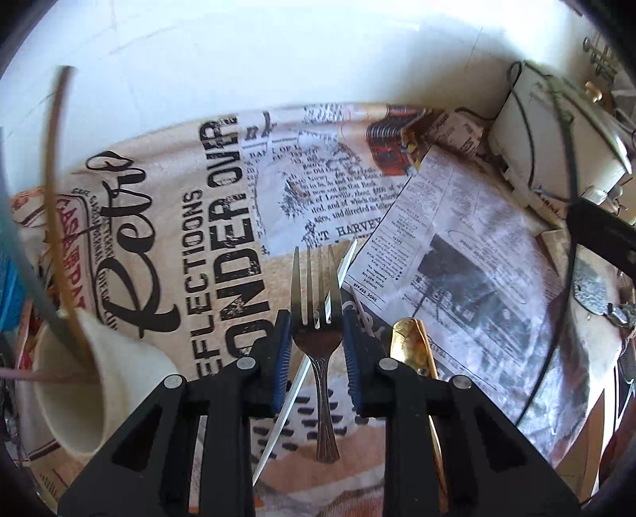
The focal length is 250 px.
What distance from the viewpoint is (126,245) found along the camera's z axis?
0.641ft

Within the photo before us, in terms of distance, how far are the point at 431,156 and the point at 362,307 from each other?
24.6 centimetres

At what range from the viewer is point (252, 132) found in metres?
0.23

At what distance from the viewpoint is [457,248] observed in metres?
0.23

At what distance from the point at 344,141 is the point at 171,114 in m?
0.21

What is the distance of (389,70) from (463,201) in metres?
0.19

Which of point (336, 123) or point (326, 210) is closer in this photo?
point (326, 210)

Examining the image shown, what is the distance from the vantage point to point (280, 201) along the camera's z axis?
0.768ft

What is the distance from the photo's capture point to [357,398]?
0.07m

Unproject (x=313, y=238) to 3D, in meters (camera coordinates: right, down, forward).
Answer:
(-0.005, -0.016, 0.218)

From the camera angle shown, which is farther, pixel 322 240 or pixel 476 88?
pixel 476 88

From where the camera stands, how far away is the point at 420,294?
7.86 inches

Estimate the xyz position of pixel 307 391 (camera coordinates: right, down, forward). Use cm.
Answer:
(-0.8, 9.8, 15.8)

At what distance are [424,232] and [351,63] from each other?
8.21 inches

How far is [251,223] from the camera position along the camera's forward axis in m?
0.22

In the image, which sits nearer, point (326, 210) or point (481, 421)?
point (481, 421)

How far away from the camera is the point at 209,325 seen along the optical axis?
0.569 feet

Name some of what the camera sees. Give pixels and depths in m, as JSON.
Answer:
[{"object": "printed cloth", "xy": [223, 222], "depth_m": 0.218}]
